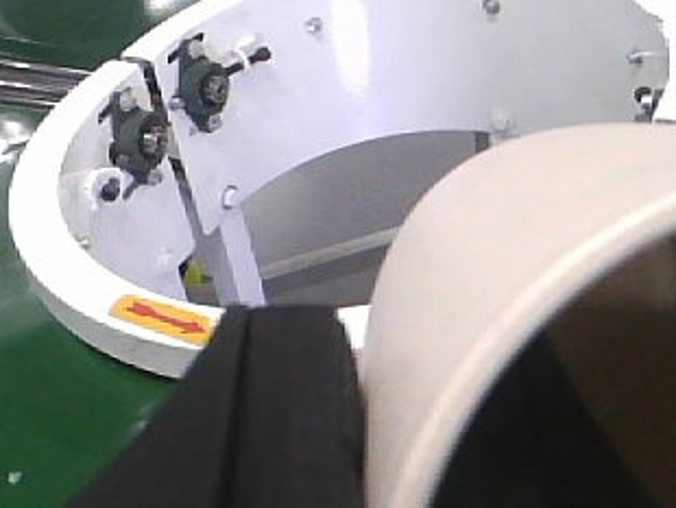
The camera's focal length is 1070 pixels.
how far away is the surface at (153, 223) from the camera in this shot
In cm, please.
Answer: The surface at (153, 223) sits about 106.9 centimeters away.
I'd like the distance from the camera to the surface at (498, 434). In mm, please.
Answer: I'd estimate 96 millimeters.
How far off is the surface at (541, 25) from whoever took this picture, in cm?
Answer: Roughly 108.4 centimeters.
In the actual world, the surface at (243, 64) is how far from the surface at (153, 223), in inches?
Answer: Close to 7.5 inches.
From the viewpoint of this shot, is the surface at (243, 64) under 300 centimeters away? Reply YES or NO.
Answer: YES
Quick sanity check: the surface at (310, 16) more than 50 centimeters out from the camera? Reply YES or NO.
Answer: YES
